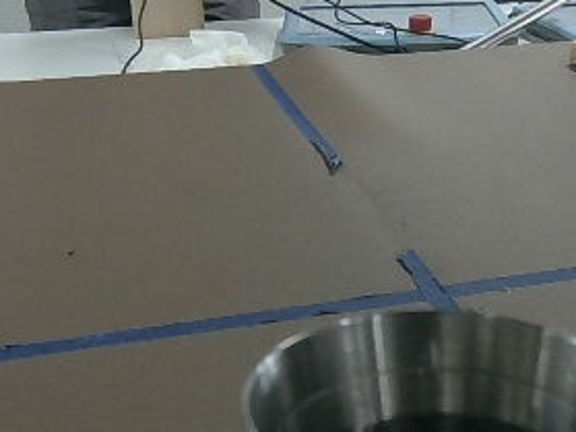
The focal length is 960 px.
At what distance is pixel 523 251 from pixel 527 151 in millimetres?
138

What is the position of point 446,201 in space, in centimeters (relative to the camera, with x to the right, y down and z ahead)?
(8.1, -0.7, 48.6)

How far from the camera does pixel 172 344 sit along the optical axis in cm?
36.6

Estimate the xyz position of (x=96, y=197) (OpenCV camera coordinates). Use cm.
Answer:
(-9.9, -1.0, 50.7)

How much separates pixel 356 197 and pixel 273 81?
0.236 m

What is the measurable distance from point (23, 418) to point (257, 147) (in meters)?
0.278

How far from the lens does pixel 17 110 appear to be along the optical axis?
0.659m

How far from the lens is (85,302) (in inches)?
15.77

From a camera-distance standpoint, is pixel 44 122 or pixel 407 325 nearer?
pixel 407 325

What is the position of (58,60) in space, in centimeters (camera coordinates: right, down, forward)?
(-28.5, -19.4, 122.2)

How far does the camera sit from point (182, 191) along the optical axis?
1.682 feet

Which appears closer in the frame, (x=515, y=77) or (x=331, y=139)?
(x=331, y=139)

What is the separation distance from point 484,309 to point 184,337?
4.68 inches

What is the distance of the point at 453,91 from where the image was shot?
0.675 meters

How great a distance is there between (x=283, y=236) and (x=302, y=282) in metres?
0.050

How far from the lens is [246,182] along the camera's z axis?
52.0 centimetres

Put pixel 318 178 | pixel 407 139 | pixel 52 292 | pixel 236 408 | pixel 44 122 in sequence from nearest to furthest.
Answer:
pixel 236 408 < pixel 52 292 < pixel 318 178 < pixel 407 139 < pixel 44 122

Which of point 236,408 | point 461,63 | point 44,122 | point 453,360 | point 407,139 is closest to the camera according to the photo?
point 453,360

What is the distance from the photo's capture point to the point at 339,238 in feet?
1.477

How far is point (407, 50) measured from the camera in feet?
3.754

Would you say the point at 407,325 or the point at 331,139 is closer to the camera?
the point at 407,325

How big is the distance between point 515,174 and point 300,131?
14.5 centimetres

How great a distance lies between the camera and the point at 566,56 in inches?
29.69
